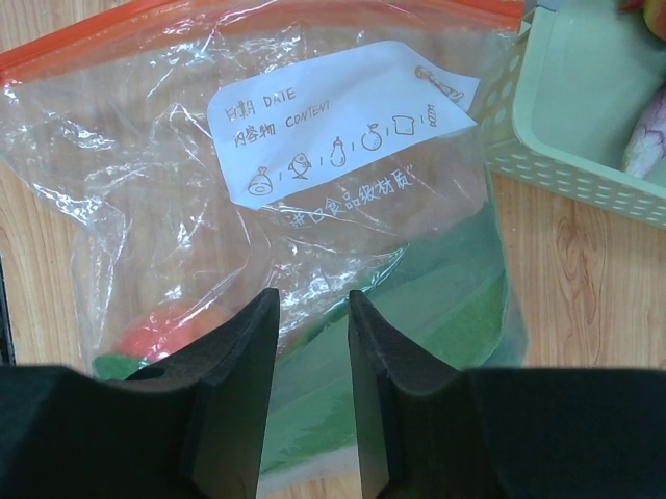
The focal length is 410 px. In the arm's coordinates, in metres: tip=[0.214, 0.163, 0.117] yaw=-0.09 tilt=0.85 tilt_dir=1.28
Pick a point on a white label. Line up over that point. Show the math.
White label: pixel (376, 87)
Where the gripper would land: (281, 272)
Error right in the image ≈ 0.032 m
Error up in the image ≈ 0.088 m
Image right, in the arm's axes = (cos(yaw), sin(yaw)) = (cos(-0.09), sin(-0.09)) = (0.996, -0.090)
Image up, in the arm's axes = (-sin(yaw), cos(yaw)) = (0.090, 0.996)
Move = error right × image right + error up × image up = 0.032 × (0.996, -0.090) + 0.088 × (0.090, 0.996) = (0.040, 0.085) m
New position = tip + move = (0.214, 0.163) + (0.040, 0.085) = (0.254, 0.248) m
Distance to move = √(0.040² + 0.085²) = 0.094 m
Already lined up (within 0.02 m)? 0.094 ≥ 0.02, so no
